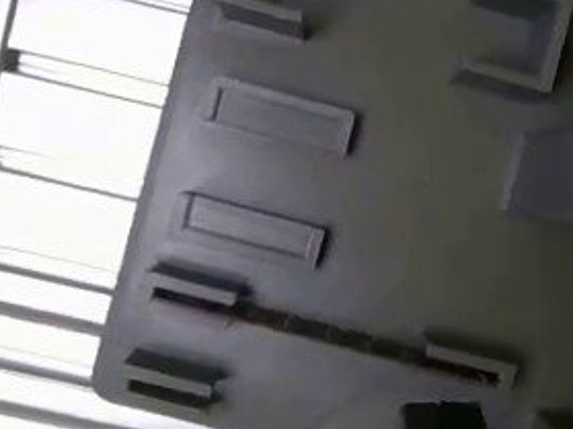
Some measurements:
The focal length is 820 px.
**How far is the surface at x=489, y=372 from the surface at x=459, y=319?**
2.7 centimeters

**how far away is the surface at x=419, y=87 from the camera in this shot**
32.0 centimeters

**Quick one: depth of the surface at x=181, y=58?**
32.3 centimeters

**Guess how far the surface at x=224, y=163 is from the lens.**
32.4 centimeters

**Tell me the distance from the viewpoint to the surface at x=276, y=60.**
32.2 centimeters

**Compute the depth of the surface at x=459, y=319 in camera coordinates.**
32.5 centimeters

